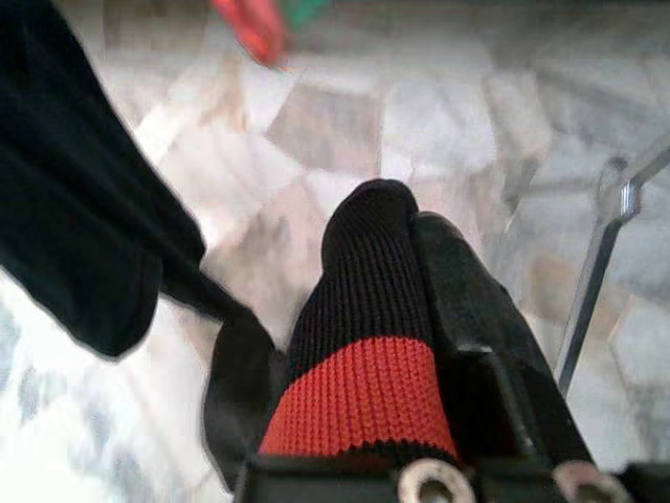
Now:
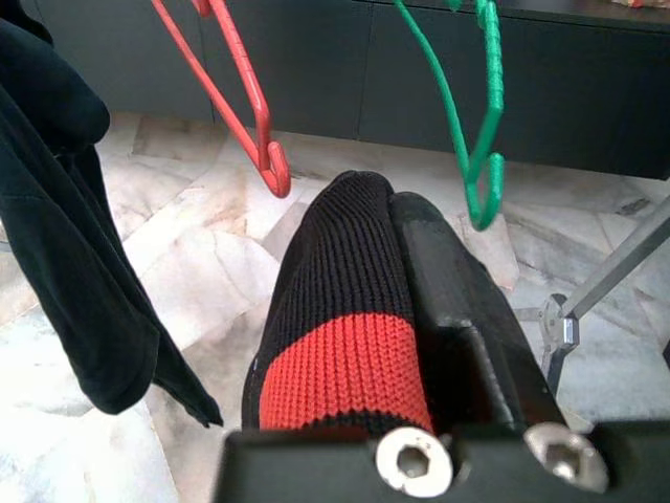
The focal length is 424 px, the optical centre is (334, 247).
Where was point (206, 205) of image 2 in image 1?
[199, 101]
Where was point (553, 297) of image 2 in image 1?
[610, 163]
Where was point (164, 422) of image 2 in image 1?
[197, 330]
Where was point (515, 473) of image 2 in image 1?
on the gripper
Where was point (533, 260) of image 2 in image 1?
[569, 125]
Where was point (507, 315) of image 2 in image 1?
on the gripper
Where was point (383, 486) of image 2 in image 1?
out of view
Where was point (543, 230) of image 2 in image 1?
[580, 87]
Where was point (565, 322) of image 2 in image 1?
[625, 189]
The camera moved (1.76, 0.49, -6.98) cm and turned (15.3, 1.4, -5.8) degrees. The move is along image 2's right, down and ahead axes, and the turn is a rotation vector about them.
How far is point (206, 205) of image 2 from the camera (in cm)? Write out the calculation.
Match in image 1: (199, 101)
Lens distortion: small
With the camera's turn undone = (199, 101) rotated by (-15.3, -1.4, 5.8) degrees = (205, 206)
Parallax in x = 205 − 206 = -1 px, too small to triangulate
Depth by eye ≈ 122.6 cm
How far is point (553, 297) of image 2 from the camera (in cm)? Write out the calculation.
Match in image 1: (610, 163)
Lens distortion: small
With the camera's turn undone = (610, 163) rotated by (-15.3, -1.4, 5.8) degrees = (595, 305)
Parallax in x = 595 − 553 = 42 px
Pixels from centre = 595 − 334 = 261 px
Depth = (focal length × move right − pixels from centre × move ahead) ÷ parallax = (424 × 1.76 − 261 × (-6.98)) ÷ 42 = (746.24 − (-1821.78)) ÷ 42 = 2568.02 ÷ 42 = 61.1 cm
